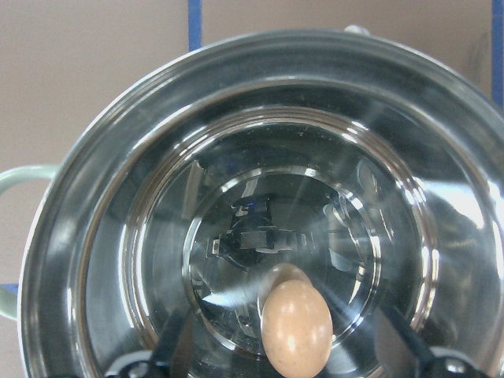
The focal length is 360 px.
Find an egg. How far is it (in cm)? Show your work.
Position in the image: (296, 323)
Opposite edges: (261, 328), (331, 328)
Size in pixels = 331 - 261 = 70 px
Real size ≈ 4.3 cm
Distance from the camera = focal length * real size / size in pixels = 360 * 4.3 / 70 = 22.1 cm
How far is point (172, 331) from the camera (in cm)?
12.9
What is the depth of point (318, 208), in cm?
25.3
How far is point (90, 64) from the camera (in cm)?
27.6
